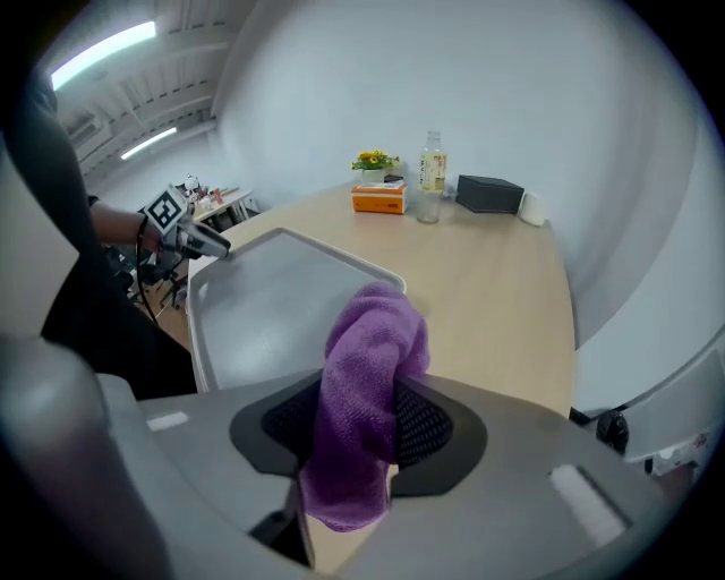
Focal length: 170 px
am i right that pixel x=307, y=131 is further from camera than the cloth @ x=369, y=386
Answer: yes
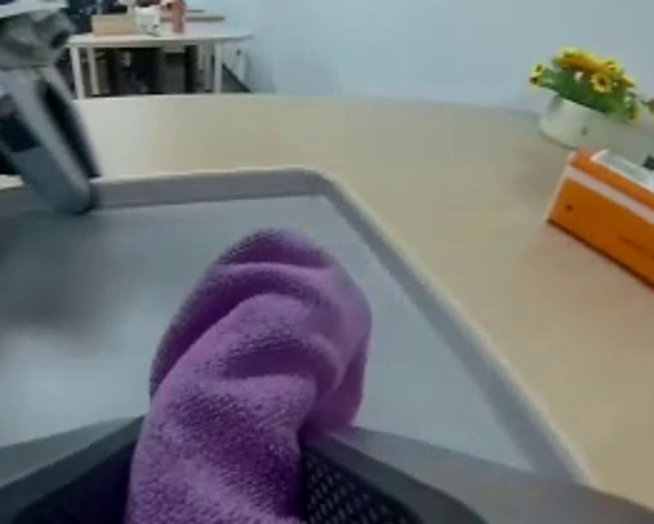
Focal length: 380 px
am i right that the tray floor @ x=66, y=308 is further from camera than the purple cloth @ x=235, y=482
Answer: yes
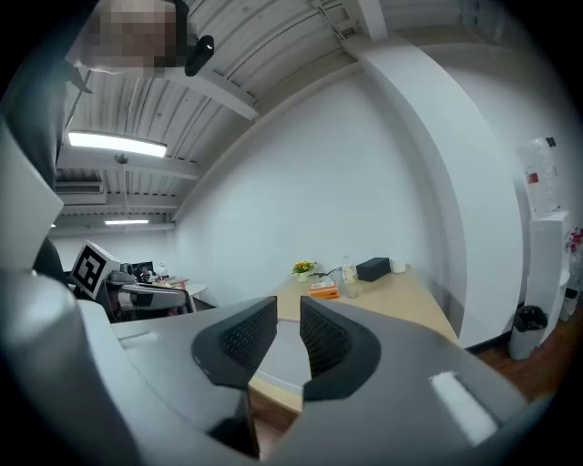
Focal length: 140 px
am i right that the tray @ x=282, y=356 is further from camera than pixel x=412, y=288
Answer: no
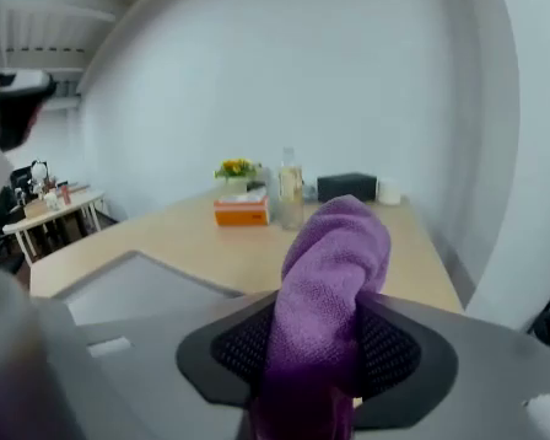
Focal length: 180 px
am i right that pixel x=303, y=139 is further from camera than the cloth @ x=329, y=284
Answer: yes
